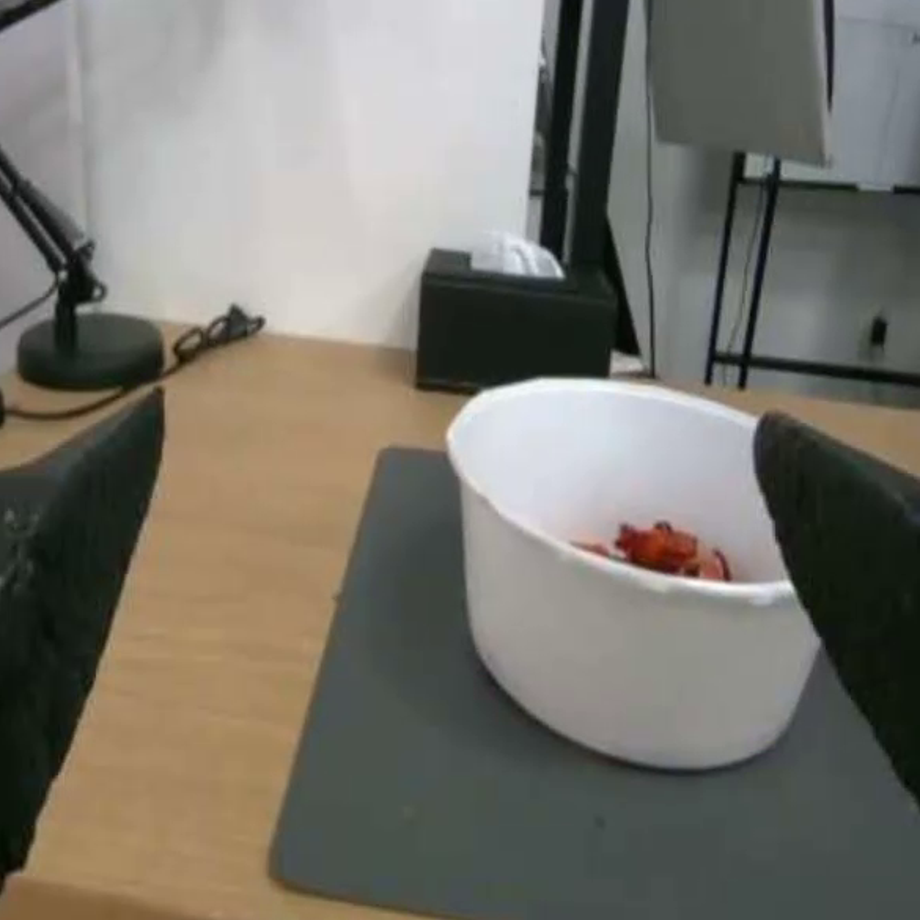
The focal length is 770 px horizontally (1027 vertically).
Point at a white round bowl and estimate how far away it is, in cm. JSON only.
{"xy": [673, 673], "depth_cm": 35.1}
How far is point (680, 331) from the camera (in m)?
2.986
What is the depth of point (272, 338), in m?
0.914
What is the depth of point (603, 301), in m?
0.762
